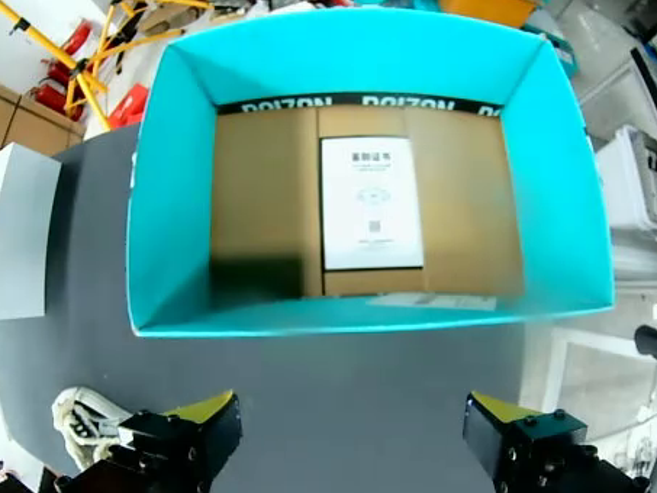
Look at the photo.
- Find the true width of the white label at (372, 222). Roughly is fine. Reply in plain English.
- Just about 11 centimetres.
- Please estimate how far the white label at (372, 222) lies from the box at (216, 84). Roughly is fine. Reply in plain English.
- They're about 26 centimetres apart.
- Estimate the camera's range to the box at (216, 84). Roughly is fine. Reply in plain English.
- About 28 centimetres.
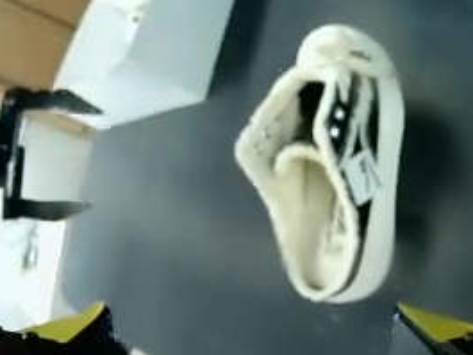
- Find the true width of the shoe at (318, 145). Roughly is fine. Reply in plain English.
- Just about 13 centimetres.
- Estimate the camera's range to the shoe at (318, 145). Roughly is fine. Reply in plain English.
- About 25 centimetres.
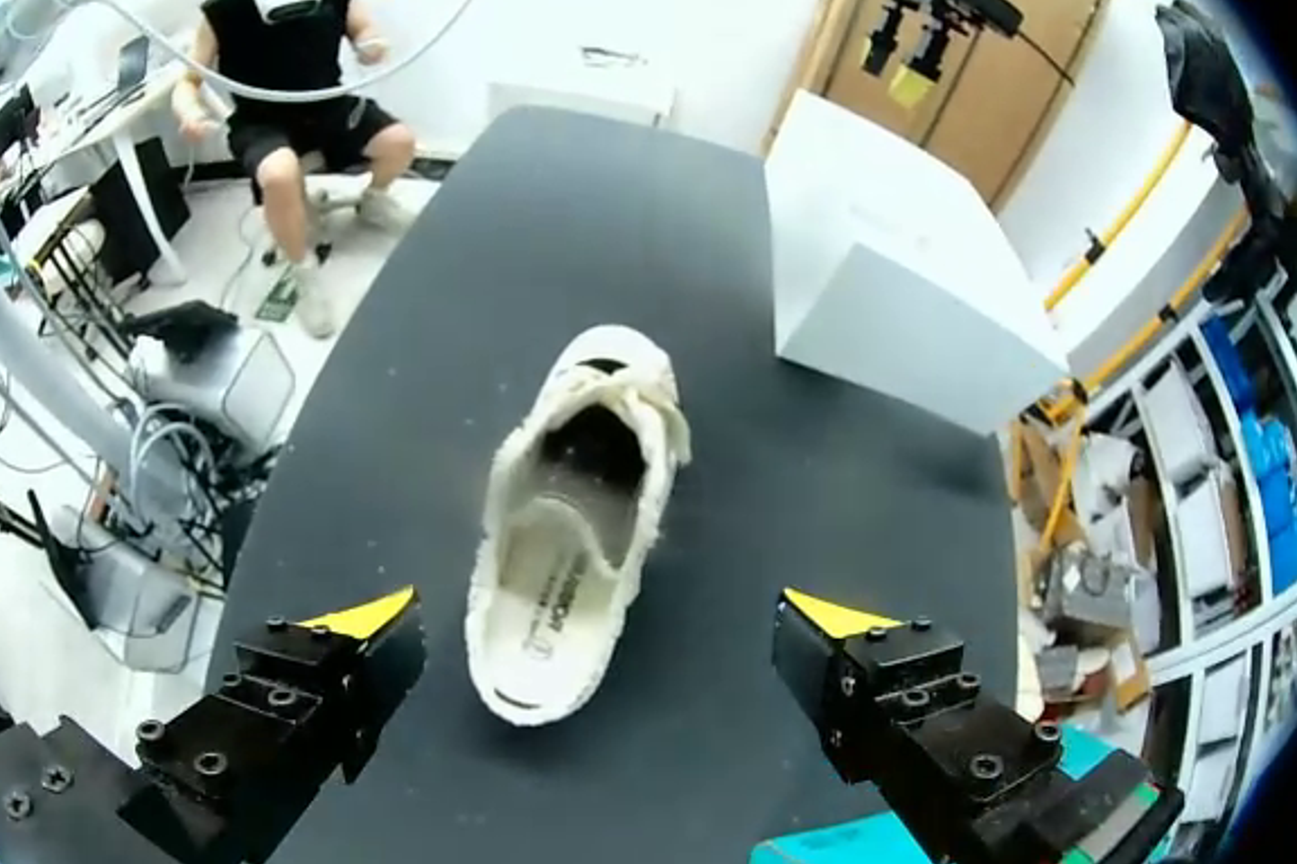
- Estimate the camera's range to the shoe at (580, 486). Roughly is fine. Reply in plain English.
- About 25 centimetres.
